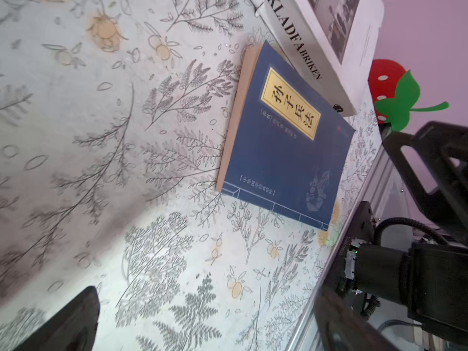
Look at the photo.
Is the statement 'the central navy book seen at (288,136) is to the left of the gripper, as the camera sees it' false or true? false
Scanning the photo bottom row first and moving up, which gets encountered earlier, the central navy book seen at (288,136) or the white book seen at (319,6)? the central navy book
